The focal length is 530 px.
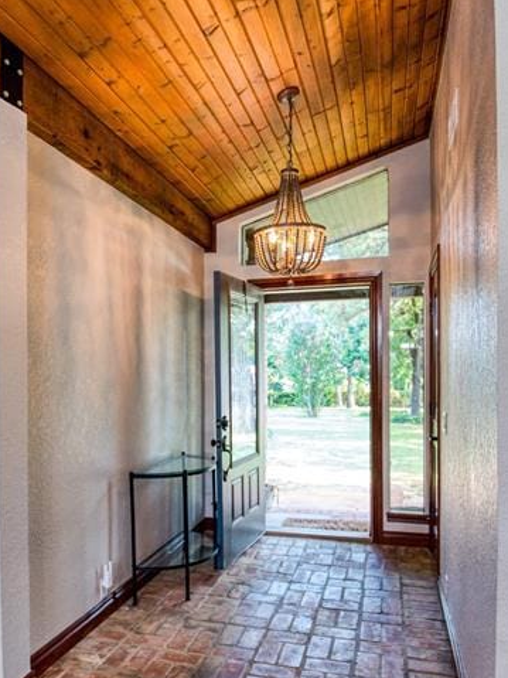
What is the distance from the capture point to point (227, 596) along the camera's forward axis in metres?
3.22

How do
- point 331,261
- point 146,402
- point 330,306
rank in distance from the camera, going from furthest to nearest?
point 330,306 > point 331,261 > point 146,402

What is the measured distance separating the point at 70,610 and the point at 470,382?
2215 millimetres

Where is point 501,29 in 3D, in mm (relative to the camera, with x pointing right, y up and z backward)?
(721, 900, -1649)

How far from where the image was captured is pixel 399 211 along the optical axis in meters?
4.54

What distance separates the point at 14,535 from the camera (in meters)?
2.07

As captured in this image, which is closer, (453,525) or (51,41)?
(51,41)

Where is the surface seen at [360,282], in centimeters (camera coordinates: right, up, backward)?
(89, 46, -456)

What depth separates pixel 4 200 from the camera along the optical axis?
6.87ft

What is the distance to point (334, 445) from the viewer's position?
32.3 feet

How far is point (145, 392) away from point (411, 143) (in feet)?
9.74

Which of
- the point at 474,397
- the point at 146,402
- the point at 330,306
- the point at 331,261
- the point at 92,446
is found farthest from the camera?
the point at 330,306

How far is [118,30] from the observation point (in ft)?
7.46

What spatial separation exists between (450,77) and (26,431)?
2697 millimetres

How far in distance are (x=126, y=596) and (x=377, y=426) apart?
2.39m

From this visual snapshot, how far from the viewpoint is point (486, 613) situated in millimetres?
1736

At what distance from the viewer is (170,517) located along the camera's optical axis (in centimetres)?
394

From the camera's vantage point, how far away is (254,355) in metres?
4.60

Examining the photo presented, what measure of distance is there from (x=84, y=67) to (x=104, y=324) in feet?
4.34

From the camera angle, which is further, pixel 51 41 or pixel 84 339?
pixel 84 339

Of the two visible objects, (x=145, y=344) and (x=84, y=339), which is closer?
(x=84, y=339)

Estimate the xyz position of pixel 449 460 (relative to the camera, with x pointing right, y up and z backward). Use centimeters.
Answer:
(103, -65, -283)

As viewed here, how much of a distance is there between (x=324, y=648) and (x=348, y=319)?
9.01 metres
